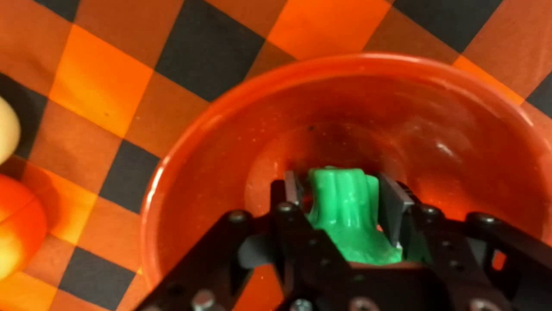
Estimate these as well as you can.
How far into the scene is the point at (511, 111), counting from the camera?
The depth is 9.9cm.
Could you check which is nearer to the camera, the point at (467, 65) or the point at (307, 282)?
The point at (307, 282) is in front.
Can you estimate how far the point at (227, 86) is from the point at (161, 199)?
6.6cm
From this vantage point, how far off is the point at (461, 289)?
The point at (461, 289) sits about 7.7cm away.
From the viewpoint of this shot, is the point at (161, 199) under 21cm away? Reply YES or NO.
YES
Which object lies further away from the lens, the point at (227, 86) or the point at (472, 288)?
It's the point at (227, 86).
